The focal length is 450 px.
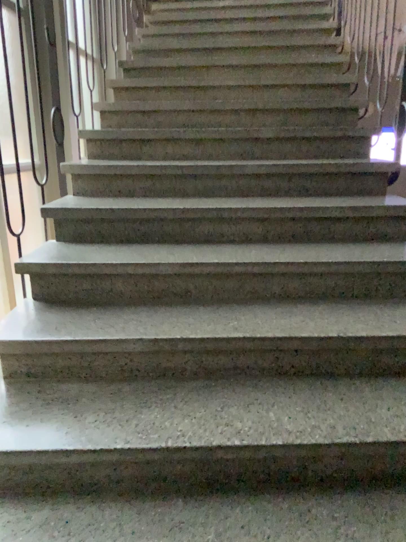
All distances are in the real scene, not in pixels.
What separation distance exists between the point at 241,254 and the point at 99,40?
215 cm

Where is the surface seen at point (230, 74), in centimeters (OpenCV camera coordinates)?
(19, -126, 295)

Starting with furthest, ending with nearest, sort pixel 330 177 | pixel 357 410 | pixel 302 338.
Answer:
pixel 330 177 > pixel 302 338 > pixel 357 410

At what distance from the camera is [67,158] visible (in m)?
2.21

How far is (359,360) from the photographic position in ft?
4.71

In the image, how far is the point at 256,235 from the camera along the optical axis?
6.28 ft

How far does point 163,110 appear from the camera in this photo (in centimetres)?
268

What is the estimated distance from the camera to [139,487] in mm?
1191

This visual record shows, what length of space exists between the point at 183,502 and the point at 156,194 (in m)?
1.32

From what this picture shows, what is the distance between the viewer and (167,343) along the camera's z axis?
1.40 m

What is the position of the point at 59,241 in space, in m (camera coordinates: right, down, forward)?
(-0.63, -0.11, 1.98)

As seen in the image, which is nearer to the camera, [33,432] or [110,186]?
[33,432]

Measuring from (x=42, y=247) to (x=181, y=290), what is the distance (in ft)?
2.04

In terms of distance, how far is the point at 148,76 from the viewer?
294 centimetres

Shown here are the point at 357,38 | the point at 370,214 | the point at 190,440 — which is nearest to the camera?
the point at 190,440

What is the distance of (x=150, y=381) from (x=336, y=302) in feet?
2.41

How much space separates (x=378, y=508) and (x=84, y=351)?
935 mm

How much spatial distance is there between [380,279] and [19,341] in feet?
4.20

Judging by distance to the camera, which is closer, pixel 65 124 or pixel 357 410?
pixel 357 410

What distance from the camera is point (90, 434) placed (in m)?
1.16

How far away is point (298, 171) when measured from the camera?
7.11 feet

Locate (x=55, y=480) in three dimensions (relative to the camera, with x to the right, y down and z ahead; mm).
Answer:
(-391, 572, 1182)

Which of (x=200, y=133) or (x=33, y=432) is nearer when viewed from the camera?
(x=33, y=432)
